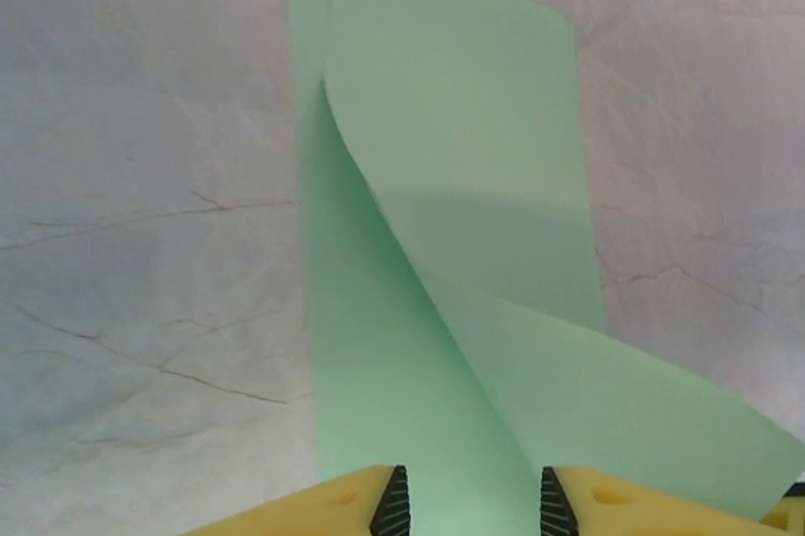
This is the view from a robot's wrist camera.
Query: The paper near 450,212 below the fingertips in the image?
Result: No.
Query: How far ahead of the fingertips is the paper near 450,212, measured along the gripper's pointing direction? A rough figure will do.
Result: Still 10 centimeters.
